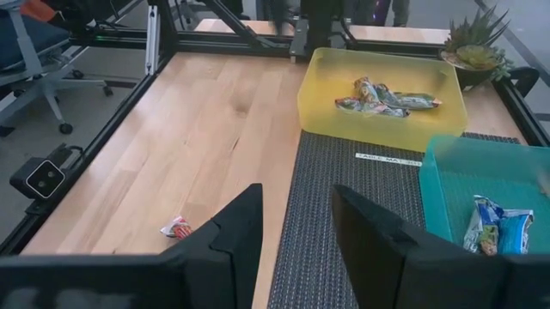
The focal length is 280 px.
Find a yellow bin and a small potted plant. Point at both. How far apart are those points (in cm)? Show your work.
Yellow bin: pixel (415, 75), depth: about 54.5 cm
Small potted plant: pixel (478, 59), depth: about 50.5 cm
Difference across the image: about 9.8 cm
Depth difference = 54.5 - 50.5 = 4.0 cm
Straight-line distance = sqrt(difference across the image^2 + depth difference^2) = sqrt(9.8^2 + 4.0^2) = 10.6 cm
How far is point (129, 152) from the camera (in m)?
0.467
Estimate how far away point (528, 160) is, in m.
0.375
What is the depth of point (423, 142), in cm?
43.0
